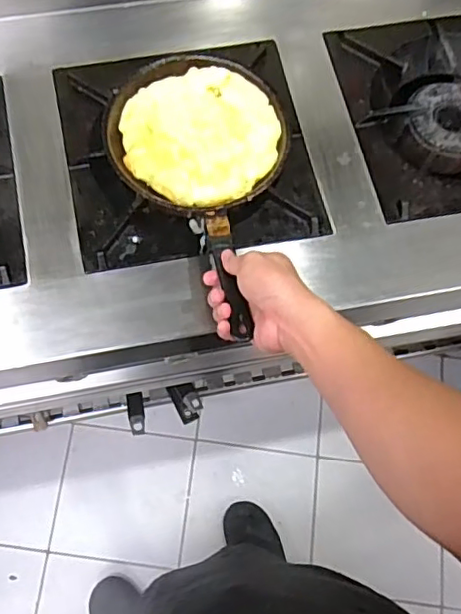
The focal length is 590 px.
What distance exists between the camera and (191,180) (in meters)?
0.68

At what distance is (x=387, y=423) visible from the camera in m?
0.43

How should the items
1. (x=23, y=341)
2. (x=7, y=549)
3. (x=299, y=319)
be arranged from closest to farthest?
(x=299, y=319) < (x=23, y=341) < (x=7, y=549)

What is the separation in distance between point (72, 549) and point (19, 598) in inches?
6.08

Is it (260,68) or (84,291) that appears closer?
(84,291)

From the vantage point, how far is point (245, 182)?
694mm

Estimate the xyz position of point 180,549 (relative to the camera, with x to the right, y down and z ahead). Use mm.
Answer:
(-118, 570, 1338)

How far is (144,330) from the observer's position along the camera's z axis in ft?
2.20

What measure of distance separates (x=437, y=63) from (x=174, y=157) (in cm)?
41.7

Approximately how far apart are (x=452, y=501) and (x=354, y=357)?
0.13m

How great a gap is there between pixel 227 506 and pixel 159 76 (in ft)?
3.29

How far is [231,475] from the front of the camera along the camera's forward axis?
1.41 meters

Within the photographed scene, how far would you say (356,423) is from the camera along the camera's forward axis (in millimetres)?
453

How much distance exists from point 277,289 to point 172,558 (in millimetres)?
1028

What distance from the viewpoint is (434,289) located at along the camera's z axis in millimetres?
1307

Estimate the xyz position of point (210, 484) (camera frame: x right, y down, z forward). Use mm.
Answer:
(-50, 430, 1390)

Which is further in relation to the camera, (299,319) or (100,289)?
(100,289)

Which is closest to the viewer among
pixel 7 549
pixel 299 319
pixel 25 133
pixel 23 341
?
pixel 299 319

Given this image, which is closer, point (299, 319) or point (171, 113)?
point (299, 319)

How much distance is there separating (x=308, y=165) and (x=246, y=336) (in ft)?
0.97

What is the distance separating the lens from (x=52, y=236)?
2.264 ft

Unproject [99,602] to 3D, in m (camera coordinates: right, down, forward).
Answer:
(-0.297, 0.671, 1.276)

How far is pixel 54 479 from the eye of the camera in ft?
4.45
